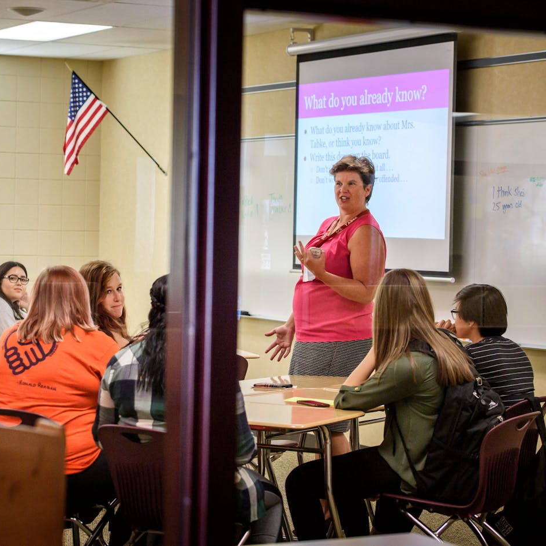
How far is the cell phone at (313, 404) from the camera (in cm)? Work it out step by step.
Edge pixels: (296, 401), (330, 405)
Physical size across the line of sight ~ 12.9 cm
Size in the image = sqrt((330 - 296)**2 + (405 - 401)**2) = 34 px
Focal length ~ 1720 px
Distance from the camera = focal length * physical size / size in the image = 1720 * 12.9 / 34 = 652.6 cm
